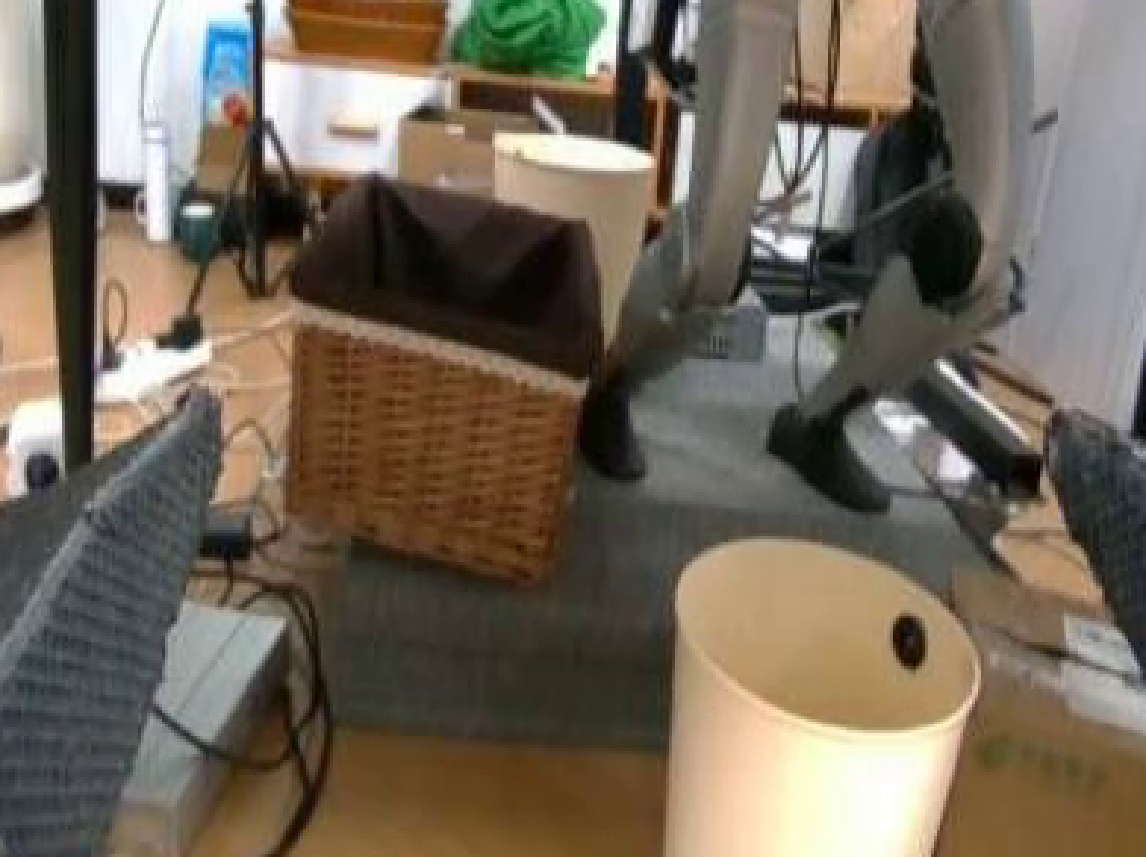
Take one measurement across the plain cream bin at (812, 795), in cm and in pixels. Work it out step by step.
Actual span ≈ 19.8 cm
Edges: (667, 789), (944, 801)
Apparent span = sqrt((944 - 667)^2 + (801 - 789)^2) = 277 px
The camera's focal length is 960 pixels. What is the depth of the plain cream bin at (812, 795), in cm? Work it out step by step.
Depth = focal length * actual span / apparent span = 960 * 19.8 / 277 = 68.6 cm
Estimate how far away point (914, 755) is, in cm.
63.8
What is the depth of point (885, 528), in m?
1.224
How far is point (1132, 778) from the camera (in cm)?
73.1
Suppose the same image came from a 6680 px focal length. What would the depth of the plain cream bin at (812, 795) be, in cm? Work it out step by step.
Depth = focal length * actual span / apparent span = 6680 * 19.8 / 277 = 477.5 cm
